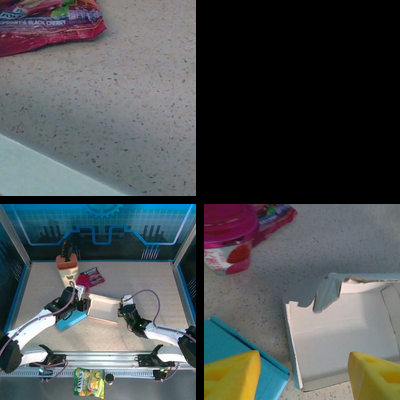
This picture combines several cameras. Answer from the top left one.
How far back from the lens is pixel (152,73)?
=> 31.4 cm.
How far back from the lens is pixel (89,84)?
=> 31.3 cm.
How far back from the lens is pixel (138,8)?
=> 40.3 cm.
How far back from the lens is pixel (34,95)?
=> 31.2 cm.
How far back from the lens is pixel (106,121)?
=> 27.7 cm.
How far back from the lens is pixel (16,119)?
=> 29.2 cm.
